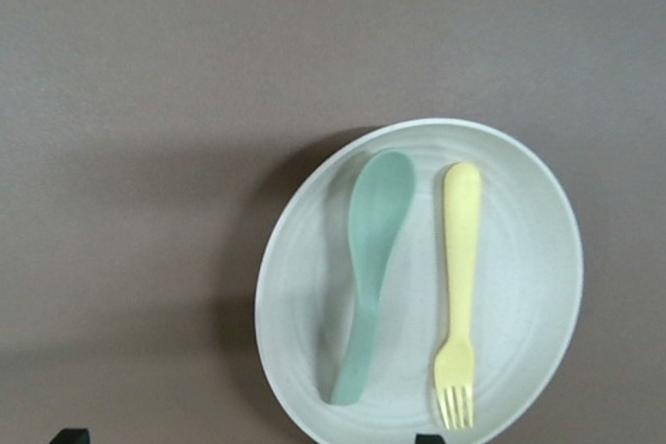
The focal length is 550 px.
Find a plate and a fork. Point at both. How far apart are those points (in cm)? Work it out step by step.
Plate: pixel (529, 245), depth ≈ 33.5 cm
Fork: pixel (454, 361), depth ≈ 33.5 cm
Offset across the image ≈ 8.5 cm
Depth offset = 33.5 - 33.5 = 0.0 cm
Total distance = √(offset across the image² + depth offset²) = √(8.5² + 0.0²) = 8.5 cm
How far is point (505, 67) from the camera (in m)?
0.316
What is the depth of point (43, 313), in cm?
27.3
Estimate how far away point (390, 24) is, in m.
0.294
